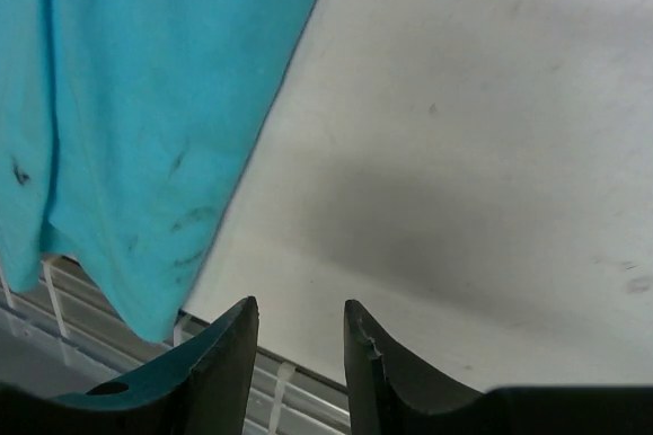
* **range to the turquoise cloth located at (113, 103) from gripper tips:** 0.109 m.
